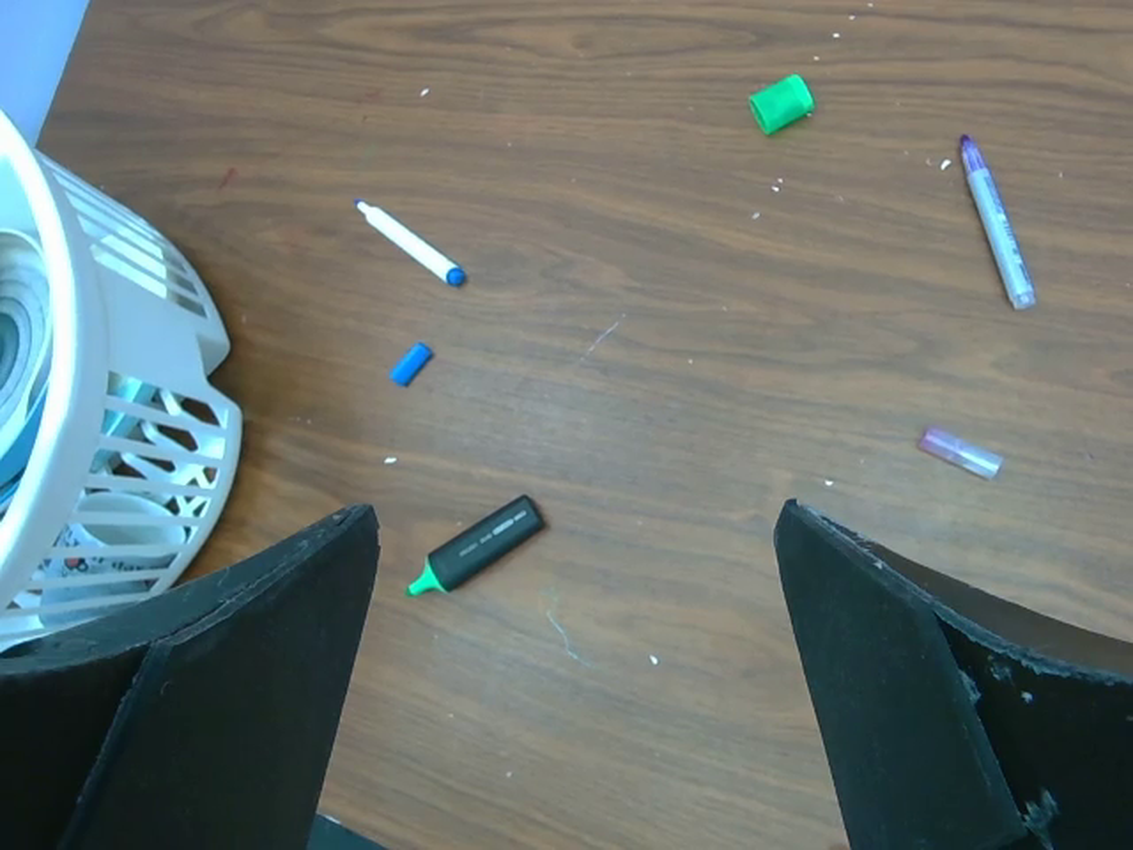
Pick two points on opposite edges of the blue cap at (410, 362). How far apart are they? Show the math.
True size ≈ 3.1 cm
Edges: (396, 381), (425, 345)
Apparent size = √((425 − 396)² + (381 − 345)²) = 46 px
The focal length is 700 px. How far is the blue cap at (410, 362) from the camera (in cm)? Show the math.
Distance = focal length × true size / apparent size = 700 × 3.1 / 46 = 47.2 cm
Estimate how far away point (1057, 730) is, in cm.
6.2
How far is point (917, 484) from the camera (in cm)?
37.2
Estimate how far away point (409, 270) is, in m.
0.49
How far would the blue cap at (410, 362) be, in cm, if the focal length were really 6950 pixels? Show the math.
Distance = focal length × true size / apparent size = 6950 × 3.1 / 46 = 468.4 cm
